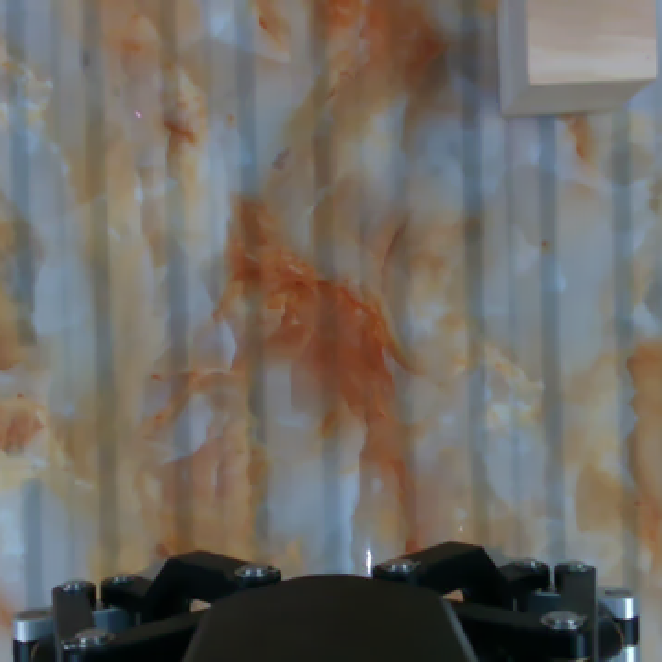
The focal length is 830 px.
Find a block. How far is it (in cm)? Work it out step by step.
Pixel: (576, 45)
Edge pixels: (501, 57), (657, 57)
Apparent size = 657 - 501 = 156 px
Actual size: about 7.5 cm
Distance from the camera = focal length * actual size / apparent size = 830 * 7.5 / 156 = 39.9 cm
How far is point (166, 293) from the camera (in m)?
0.444
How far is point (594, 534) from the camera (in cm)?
44.9
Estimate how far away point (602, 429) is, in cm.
44.9
